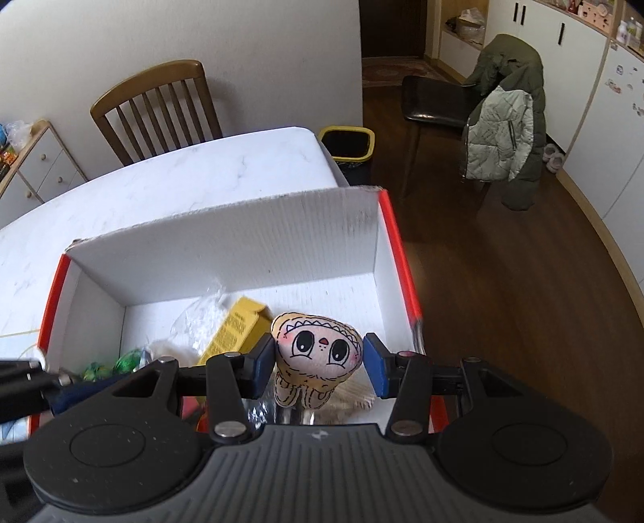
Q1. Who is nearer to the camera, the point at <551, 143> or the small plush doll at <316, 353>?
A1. The small plush doll at <316, 353>

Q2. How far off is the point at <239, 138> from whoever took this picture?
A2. 0.424m

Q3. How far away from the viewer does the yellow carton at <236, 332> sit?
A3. 0.215m

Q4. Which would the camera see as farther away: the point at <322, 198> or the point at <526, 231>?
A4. The point at <526, 231>

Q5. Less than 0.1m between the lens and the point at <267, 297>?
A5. Nope

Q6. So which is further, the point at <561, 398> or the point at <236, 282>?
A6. The point at <561, 398>

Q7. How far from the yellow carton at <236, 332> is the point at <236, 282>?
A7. 0.067m

